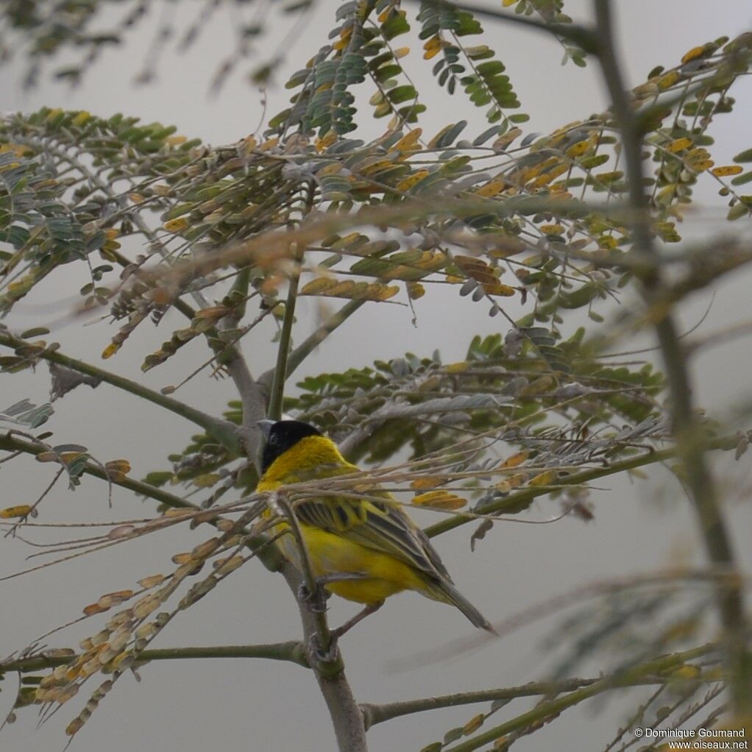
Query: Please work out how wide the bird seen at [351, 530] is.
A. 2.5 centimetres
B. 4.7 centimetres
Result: B
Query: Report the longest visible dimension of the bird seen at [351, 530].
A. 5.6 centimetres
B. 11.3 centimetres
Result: B
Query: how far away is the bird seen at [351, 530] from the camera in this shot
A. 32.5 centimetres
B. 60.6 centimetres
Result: B
